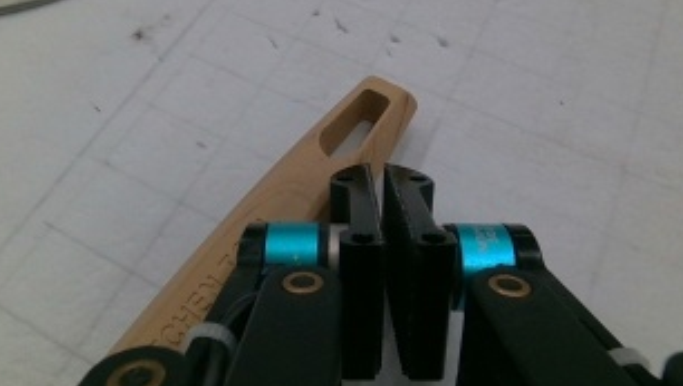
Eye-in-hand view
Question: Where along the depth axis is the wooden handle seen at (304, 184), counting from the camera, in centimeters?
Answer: around 9.5 cm

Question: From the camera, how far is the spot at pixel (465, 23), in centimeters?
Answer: around 14.6 cm

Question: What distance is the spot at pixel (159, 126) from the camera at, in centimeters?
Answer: around 12.5 cm

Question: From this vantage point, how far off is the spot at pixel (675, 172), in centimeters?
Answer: around 12.5 cm

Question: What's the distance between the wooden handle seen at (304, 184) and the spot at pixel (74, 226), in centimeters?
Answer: around 5.9 cm

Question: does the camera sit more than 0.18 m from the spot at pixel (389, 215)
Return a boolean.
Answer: false

